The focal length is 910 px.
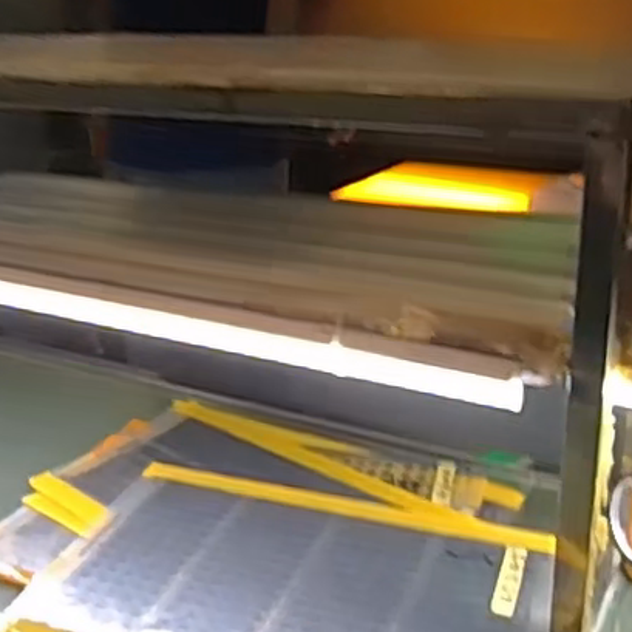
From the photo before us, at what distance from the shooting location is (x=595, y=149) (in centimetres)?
65.2

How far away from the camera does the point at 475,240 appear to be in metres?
1.036

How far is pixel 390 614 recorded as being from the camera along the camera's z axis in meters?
0.879

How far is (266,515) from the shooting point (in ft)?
3.424

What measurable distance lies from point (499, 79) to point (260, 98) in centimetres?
124.6

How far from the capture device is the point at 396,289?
1026 millimetres

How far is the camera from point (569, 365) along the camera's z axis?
726mm

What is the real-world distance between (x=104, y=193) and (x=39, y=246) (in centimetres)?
12.3

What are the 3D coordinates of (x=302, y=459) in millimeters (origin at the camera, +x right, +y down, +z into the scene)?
(-18, 184, 1159)

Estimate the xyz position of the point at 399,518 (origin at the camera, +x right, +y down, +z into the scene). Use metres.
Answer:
(0.094, 0.229, 1.026)

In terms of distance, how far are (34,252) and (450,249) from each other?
50.4cm

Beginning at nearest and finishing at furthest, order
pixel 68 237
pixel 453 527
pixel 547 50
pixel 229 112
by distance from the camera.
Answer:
1. pixel 229 112
2. pixel 453 527
3. pixel 68 237
4. pixel 547 50

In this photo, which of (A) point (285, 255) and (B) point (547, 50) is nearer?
(A) point (285, 255)

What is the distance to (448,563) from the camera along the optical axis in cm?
94.3

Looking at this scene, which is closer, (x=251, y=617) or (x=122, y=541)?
(x=251, y=617)

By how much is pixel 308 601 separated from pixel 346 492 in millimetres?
204

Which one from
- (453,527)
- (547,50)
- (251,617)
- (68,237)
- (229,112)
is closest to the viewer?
(229,112)

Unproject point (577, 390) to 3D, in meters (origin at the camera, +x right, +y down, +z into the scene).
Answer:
(0.210, 0.060, 0.734)

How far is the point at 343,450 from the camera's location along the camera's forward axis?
1.178m

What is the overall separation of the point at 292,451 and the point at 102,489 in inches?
9.66

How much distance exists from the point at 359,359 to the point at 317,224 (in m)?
0.349

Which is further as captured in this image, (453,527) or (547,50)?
(547,50)

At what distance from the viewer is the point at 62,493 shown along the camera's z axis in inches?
42.55
